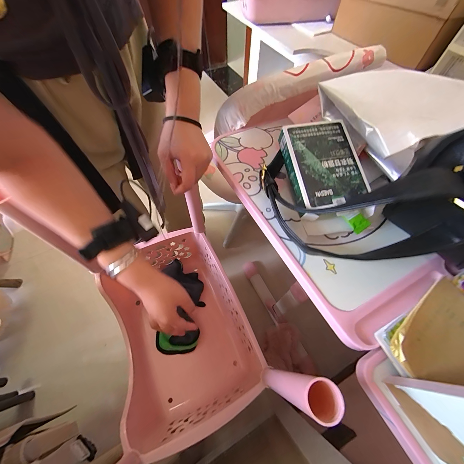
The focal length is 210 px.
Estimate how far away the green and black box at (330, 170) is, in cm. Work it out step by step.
Opposite edges: (312, 122), (335, 206)
True size ≈ 13.3 cm
Size in pixels = √((335 - 312)² + (206 - 122)²) = 87 px
Depth = focal length · true size / size in pixels = 210 · 13.3 / 87 = 32.1 cm
